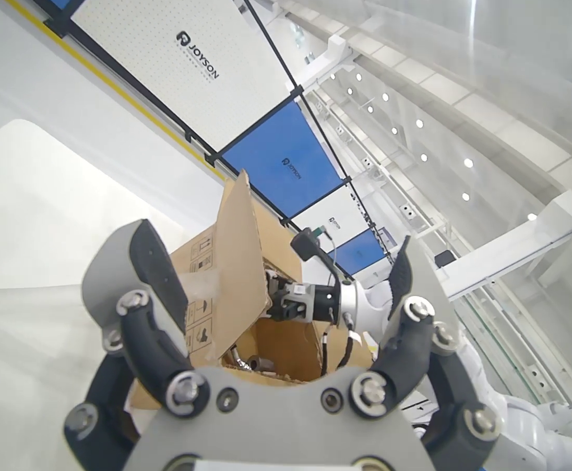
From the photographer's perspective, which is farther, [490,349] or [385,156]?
[385,156]

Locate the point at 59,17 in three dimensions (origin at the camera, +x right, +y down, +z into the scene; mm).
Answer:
(-1497, -1437, 1407)

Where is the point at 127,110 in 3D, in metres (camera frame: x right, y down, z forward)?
(-1.161, -0.915, 1.715)

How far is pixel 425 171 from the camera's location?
27.533ft

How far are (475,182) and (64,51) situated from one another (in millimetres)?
9158

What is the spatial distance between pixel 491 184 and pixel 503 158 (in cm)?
79.2

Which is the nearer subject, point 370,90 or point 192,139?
point 192,139

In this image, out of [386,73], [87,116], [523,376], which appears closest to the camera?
[87,116]

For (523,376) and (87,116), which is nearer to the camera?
(87,116)

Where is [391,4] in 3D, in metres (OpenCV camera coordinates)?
(3.130, -6.847, 6.773)

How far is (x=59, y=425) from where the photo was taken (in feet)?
0.811

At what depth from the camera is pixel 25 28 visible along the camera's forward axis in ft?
3.942

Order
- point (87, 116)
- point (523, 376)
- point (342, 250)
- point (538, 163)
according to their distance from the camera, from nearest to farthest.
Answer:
point (87, 116), point (342, 250), point (538, 163), point (523, 376)

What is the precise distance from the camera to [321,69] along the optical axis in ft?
26.752

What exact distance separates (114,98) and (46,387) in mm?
2048

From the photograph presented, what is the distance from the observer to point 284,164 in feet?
9.291

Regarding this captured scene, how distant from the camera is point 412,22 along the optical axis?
21.759ft

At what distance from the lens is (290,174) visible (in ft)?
9.706

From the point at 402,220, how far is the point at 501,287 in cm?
347.8

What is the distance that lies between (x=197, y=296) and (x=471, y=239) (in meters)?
8.878

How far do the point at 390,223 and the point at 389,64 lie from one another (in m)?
5.185

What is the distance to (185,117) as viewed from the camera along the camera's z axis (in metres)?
2.144

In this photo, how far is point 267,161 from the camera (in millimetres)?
2755
